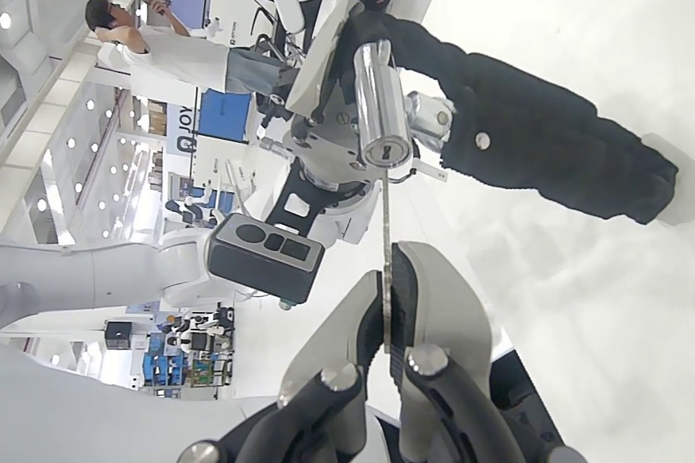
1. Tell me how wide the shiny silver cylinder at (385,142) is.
1.7cm
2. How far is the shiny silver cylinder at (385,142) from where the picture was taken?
13.4cm
